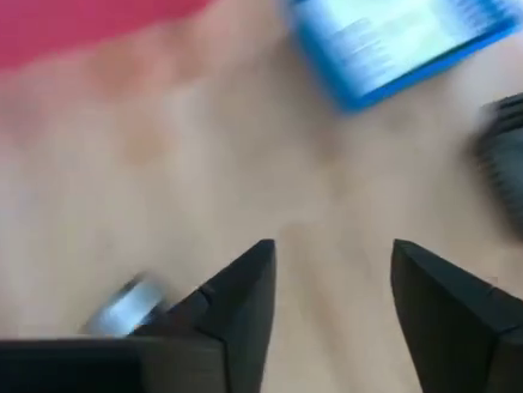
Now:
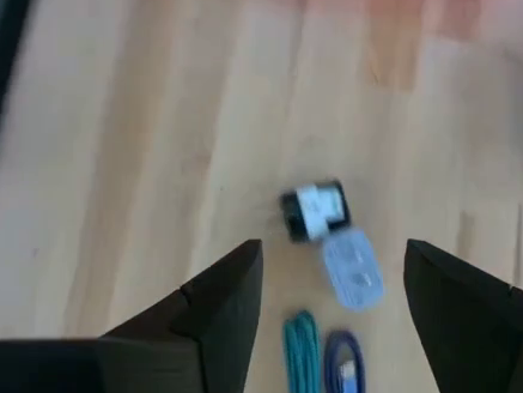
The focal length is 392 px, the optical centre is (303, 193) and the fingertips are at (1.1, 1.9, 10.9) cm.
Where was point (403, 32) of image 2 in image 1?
[142, 101]
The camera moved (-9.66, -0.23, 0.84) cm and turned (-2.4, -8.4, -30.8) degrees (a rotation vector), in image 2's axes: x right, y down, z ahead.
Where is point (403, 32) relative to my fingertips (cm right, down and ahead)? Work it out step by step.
Same point in image 1: (142, 101)
Lens distortion: small
With the camera's turn undone = (142, 101) rotated by (2.4, 8.4, 30.8) degrees = (273, 35)
Shift in x = 273 − 403 = -130 px
Pixels from centre = 273 − 303 = -30 px
Depth = (focal length × move right − pixels from centre × move ahead) / shift = (392 × (-9.66) − (-30) × 0.84) / (-130) = (-3786.72 − (-25.2)) / (-130) = -3761.52 / (-130) = 28.9 cm
Right of the camera = (x − centre x) × depth / focal length = (403 − 303) × 28.9 / 392 = 7.4 cm
Down from the camera = (y − centre y) × depth / focal length = (32 − 193) × 28.9 / 392 = -11.9 cm
Offset = (right, down, depth) − fingertips = (7.4, -11.9, 28.9) − (1.1, 1.9, 10.9) = (6.3, -13.8, 18.0) cm
Between the fingers? no
